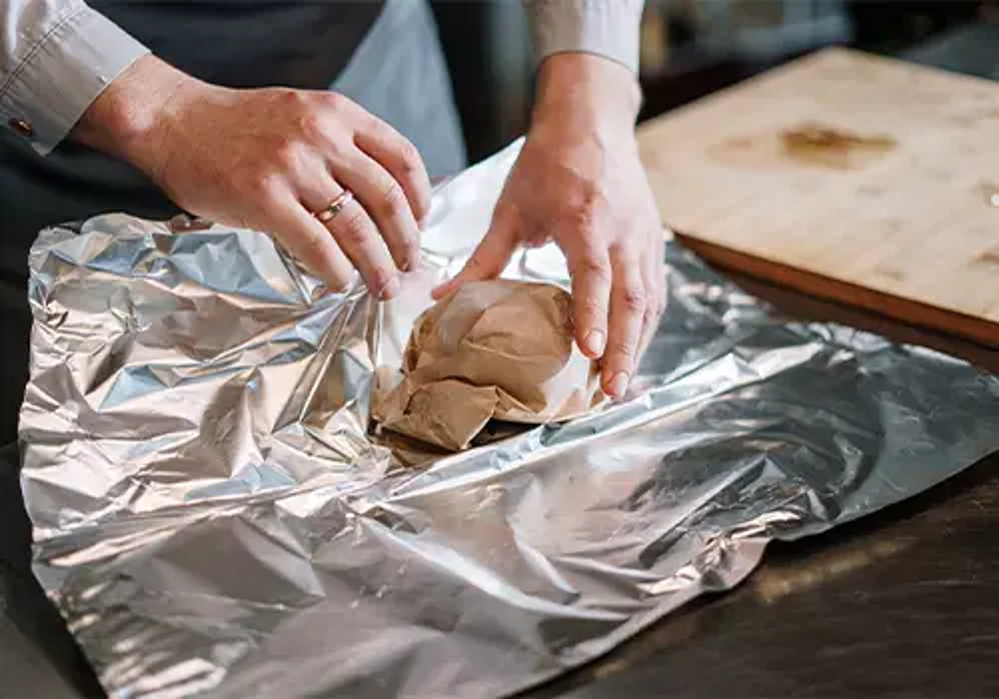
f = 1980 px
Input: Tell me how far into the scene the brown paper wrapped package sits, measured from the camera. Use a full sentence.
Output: The distance from the camera to the brown paper wrapped package is 108.3 centimetres.
